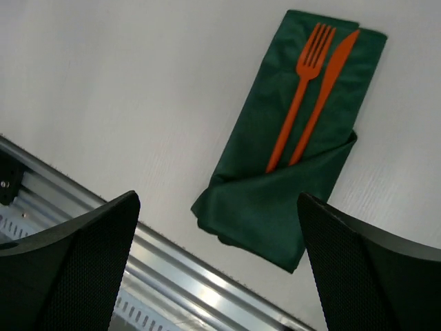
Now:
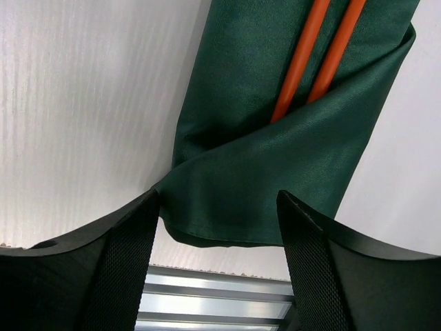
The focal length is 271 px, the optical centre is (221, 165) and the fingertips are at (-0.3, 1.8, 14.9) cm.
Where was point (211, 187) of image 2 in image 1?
[220, 201]
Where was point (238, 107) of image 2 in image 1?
[246, 164]
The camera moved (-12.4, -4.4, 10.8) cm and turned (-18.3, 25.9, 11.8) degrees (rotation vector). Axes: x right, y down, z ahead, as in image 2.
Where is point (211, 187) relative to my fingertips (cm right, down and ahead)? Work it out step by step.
Same point in image 1: (220, 201)
Lens distortion: small
Without the rotation = (220, 201) rotated by (18.3, -25.9, -11.8) degrees = (86, 125)
Shift in x = 86 - 211 = -125 px
Pixels from centre = 86 - 221 = -135 px
Depth = (focal length × move right - pixels from centre × move ahead) / shift = (271 × (-12.4) - (-135) × 10.8) / (-125) = (-3360.4 - (-1458)) / (-125) = -1902.4 / (-125) = 15.2 cm
Right of the camera = (x - centre x) × depth / focal length = (211 - 221) × 15.2 / 271 = -0.6 cm
Down from the camera = (y - centre y) × depth / focal length = (187 - 165) × 15.2 / 271 = 1.2 cm
From the fingertips = (right, down, depth) - fingertips = (-0.6, 1.2, 15.2) - (-0.3, 1.8, 14.9) = (-0.3, -0.6, 0.3) cm
Would the fingertips close on that exact spot? maybe
